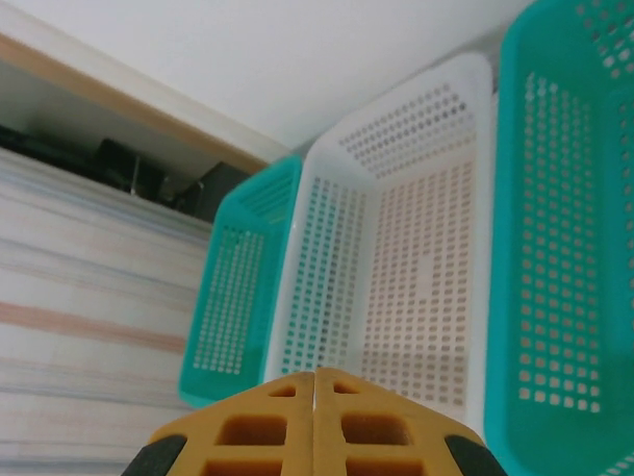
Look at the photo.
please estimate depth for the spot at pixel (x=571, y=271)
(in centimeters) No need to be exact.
That's 30 cm.
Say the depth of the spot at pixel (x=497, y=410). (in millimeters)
Roughly 247 mm from the viewpoint.
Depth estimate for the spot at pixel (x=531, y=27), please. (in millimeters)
Approximately 325 mm.
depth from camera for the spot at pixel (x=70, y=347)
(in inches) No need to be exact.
It's roughly 29 in from the lens.
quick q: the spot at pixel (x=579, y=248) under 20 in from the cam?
yep
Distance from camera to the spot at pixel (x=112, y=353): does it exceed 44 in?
nope
